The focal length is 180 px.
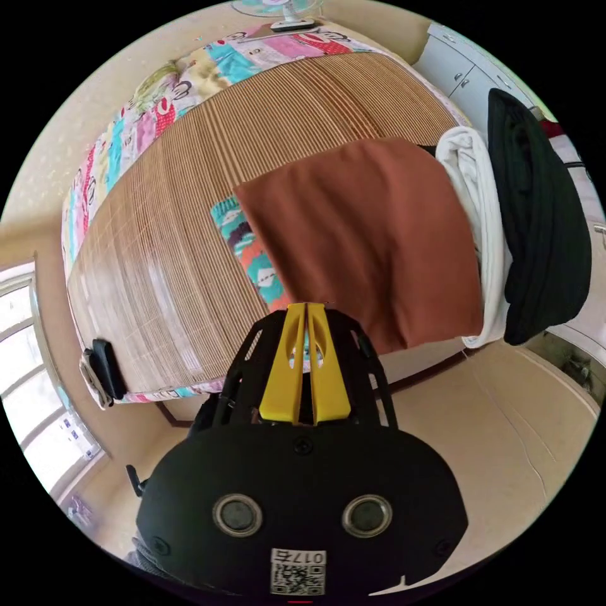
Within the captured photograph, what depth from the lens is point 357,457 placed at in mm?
40

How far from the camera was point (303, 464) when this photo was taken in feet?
0.129

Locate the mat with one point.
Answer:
(190, 208)

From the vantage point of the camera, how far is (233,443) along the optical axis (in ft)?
0.142
